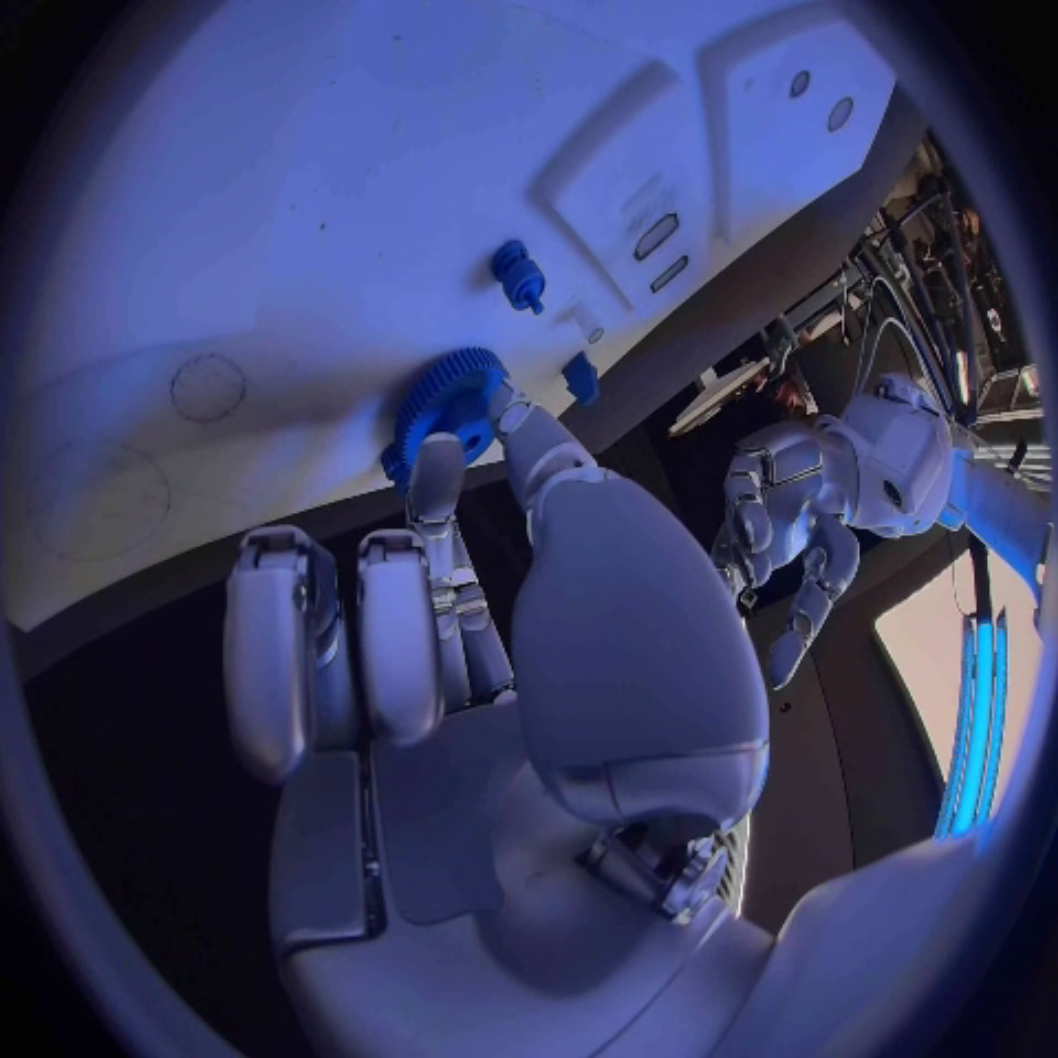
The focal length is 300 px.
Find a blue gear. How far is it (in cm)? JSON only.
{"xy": [452, 395], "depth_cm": 11.8}
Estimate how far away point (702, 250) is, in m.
0.114
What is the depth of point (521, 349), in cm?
14.0
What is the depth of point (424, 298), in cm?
8.3
